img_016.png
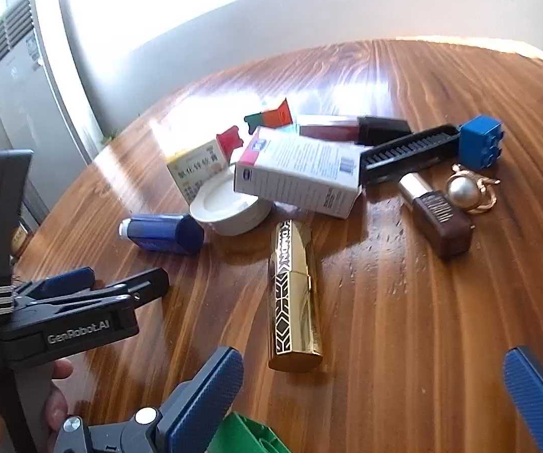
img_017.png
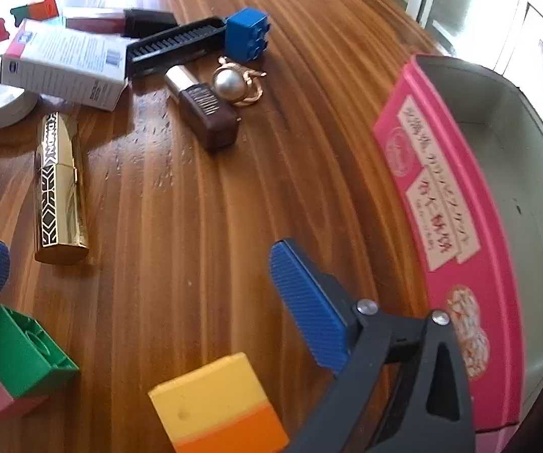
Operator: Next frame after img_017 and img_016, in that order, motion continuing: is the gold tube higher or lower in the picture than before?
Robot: lower
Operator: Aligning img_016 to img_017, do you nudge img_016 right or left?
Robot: left
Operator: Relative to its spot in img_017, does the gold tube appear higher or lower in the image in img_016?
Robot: lower
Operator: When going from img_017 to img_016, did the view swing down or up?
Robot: up
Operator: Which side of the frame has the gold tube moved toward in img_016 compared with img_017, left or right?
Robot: right
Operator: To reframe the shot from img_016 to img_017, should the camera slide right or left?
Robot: right
